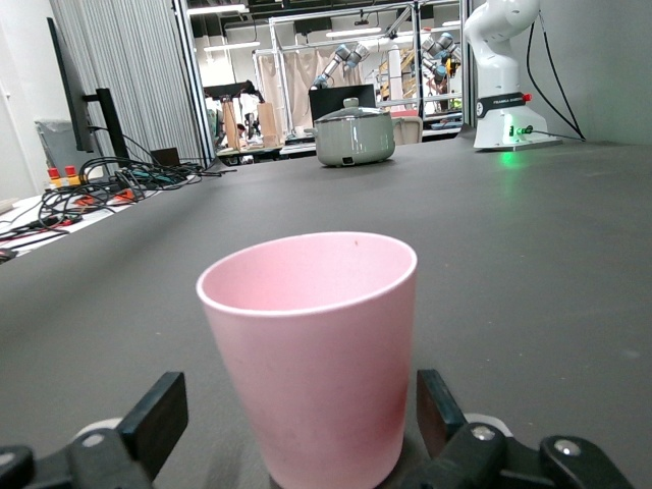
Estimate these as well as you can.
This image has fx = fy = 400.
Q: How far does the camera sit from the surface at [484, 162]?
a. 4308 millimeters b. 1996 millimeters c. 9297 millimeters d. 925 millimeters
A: d.
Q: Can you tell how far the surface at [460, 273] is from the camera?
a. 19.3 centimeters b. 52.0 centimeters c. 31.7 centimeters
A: c.
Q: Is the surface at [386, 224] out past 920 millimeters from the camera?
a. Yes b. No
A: b.
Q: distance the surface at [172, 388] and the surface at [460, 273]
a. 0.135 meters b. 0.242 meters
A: b.
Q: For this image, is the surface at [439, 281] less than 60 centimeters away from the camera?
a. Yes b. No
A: a.
